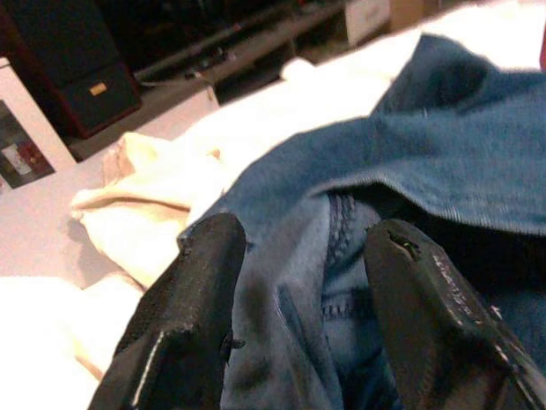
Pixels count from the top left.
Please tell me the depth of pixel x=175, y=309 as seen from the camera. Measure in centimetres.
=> Approximately 6.3 centimetres
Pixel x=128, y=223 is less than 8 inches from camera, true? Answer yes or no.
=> No
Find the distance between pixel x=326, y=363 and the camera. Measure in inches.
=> Approximately 3.9 inches
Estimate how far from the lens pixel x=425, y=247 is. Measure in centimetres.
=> Approximately 7.9 centimetres
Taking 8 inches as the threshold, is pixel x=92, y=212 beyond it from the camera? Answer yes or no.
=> Yes
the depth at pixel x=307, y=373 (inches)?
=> Approximately 3.9 inches
